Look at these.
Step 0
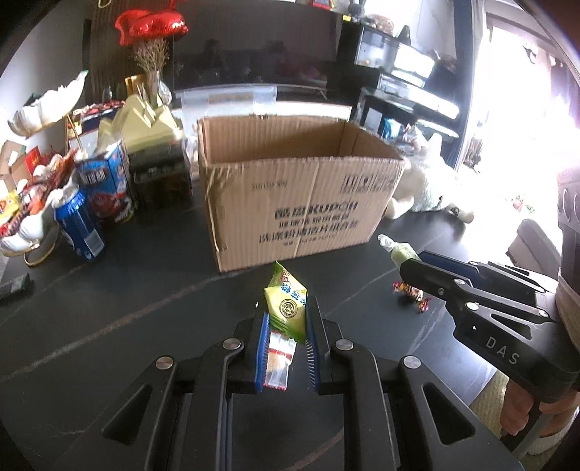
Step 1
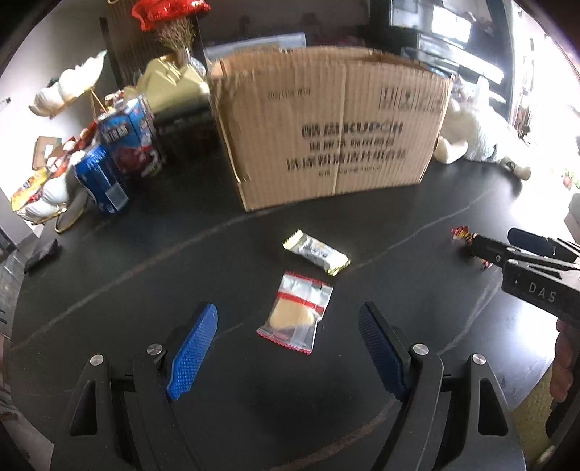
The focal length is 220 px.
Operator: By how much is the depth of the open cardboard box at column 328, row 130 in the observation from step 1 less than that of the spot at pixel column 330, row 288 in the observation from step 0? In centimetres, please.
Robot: 10.5
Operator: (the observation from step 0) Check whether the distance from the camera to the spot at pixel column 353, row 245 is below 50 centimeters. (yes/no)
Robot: Yes.
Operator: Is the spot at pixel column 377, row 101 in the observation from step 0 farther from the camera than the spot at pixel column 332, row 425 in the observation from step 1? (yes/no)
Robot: Yes.
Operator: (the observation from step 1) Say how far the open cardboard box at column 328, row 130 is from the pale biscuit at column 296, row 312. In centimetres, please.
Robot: 15.4
